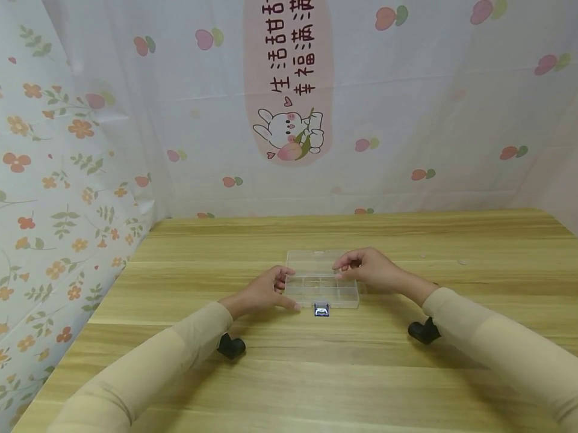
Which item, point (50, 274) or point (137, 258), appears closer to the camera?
point (50, 274)

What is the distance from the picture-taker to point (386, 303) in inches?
20.63

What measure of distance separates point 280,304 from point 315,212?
0.34 m

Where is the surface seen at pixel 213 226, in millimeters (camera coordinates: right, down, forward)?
(-202, 30, 750)

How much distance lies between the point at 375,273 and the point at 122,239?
56.6cm

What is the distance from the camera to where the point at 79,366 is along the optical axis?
459 millimetres

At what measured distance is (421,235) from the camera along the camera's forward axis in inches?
26.45

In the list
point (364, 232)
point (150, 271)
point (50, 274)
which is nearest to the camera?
point (50, 274)

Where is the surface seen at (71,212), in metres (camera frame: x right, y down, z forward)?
(-0.410, -0.008, 0.511)

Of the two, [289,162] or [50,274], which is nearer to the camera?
[50,274]

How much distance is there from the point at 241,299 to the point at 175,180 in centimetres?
40.4

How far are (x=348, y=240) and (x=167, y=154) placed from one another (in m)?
0.48

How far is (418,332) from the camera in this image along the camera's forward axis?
44.1cm

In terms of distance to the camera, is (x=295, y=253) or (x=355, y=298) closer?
(x=355, y=298)

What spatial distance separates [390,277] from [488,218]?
1.370 feet

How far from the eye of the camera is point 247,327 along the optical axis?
0.51 metres

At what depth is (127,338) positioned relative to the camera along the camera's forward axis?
0.50 m

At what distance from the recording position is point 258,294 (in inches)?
18.77

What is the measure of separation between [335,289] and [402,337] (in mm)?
137

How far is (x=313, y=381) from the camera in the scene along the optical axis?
43.1 centimetres

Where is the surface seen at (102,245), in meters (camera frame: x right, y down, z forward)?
(-0.397, 0.068, 0.581)

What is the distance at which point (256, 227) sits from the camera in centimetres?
73.3

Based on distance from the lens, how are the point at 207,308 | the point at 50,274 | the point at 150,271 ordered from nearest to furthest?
the point at 207,308, the point at 50,274, the point at 150,271
